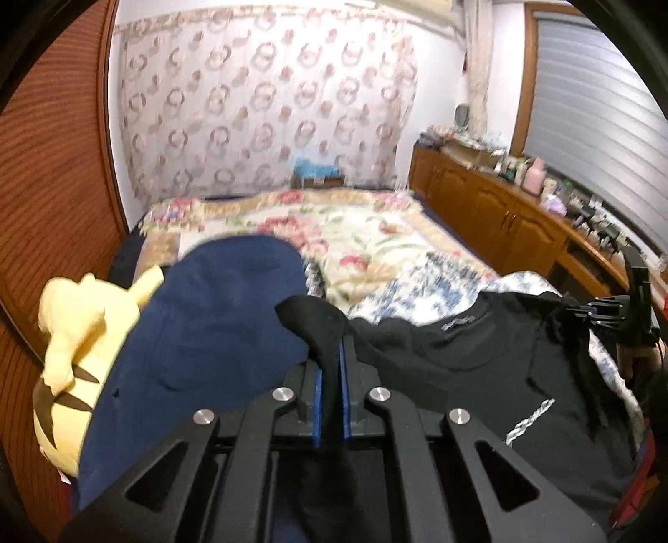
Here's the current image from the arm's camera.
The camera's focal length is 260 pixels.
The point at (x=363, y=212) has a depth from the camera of 1.204 m.
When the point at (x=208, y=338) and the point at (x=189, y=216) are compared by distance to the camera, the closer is the point at (x=208, y=338).
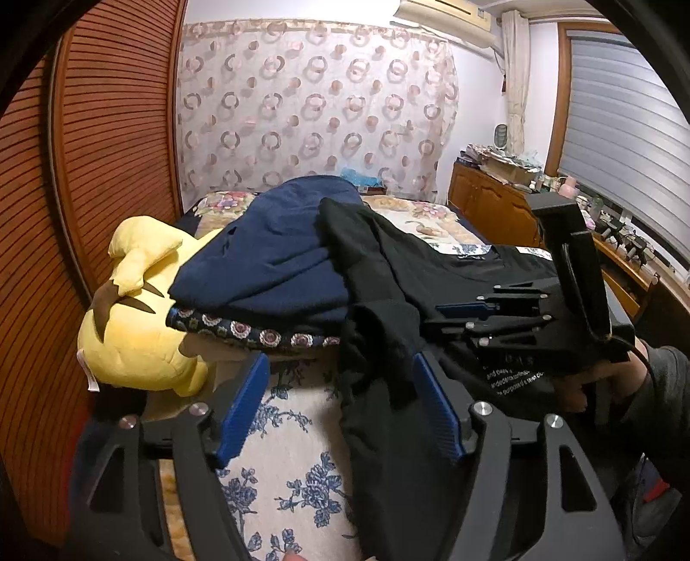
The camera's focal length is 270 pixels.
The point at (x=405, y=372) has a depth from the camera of 0.167 m.
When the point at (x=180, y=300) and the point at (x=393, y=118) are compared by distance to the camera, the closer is the point at (x=180, y=300).
